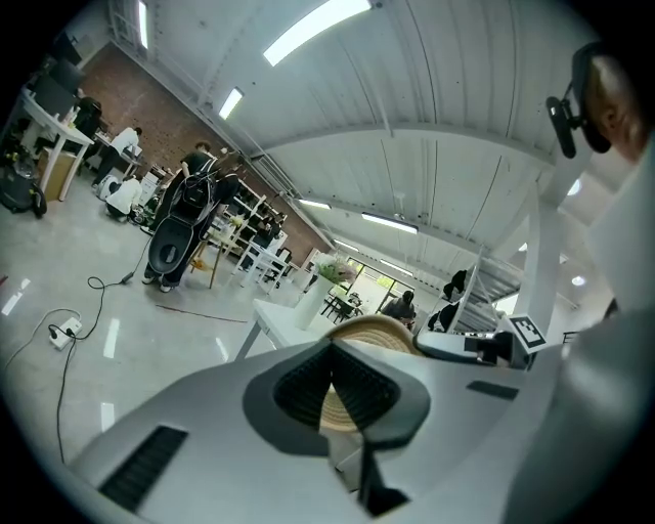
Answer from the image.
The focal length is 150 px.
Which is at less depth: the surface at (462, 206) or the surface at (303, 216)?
surface at (462, 206)
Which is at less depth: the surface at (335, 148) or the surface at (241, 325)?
surface at (241, 325)
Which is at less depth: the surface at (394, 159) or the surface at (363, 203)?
surface at (394, 159)
